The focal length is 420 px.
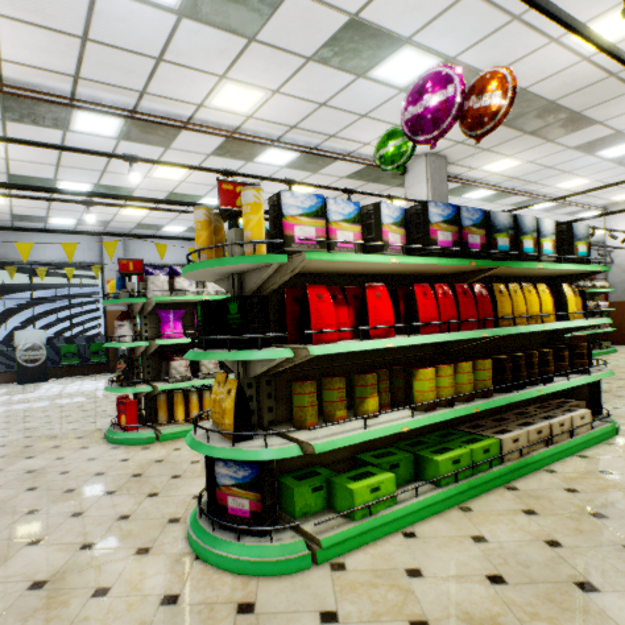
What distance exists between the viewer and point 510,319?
401 centimetres

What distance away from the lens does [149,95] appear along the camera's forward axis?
628cm

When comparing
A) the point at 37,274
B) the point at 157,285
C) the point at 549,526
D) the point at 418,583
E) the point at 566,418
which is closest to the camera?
the point at 418,583

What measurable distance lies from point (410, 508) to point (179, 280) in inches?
163

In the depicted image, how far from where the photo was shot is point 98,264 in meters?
14.5

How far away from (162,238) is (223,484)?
472 cm

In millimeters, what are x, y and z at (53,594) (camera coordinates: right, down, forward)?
(-1512, 1641, 2300)

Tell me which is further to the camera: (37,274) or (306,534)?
(37,274)

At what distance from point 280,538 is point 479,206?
14.4 metres

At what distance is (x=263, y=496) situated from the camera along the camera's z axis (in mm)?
2628

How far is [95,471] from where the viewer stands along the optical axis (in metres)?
4.35

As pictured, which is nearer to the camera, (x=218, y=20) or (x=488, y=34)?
(x=218, y=20)

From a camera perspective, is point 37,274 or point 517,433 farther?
point 37,274

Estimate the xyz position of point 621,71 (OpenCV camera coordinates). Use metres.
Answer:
(4.65, -3.63, 6.89)

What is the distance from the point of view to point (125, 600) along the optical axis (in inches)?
88.2

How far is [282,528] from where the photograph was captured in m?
2.56

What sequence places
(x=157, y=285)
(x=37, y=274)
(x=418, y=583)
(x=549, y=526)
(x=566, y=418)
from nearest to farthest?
(x=418, y=583)
(x=549, y=526)
(x=566, y=418)
(x=157, y=285)
(x=37, y=274)

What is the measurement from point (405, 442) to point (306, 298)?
72.7 inches

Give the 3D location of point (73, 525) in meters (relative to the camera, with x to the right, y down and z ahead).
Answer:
(-1.89, 1.68, 3.13)

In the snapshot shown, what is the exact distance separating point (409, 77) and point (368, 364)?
4.90 meters

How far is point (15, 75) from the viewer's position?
18.0 ft

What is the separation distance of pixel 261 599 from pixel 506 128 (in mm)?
9114

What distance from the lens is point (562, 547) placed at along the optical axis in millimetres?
2720
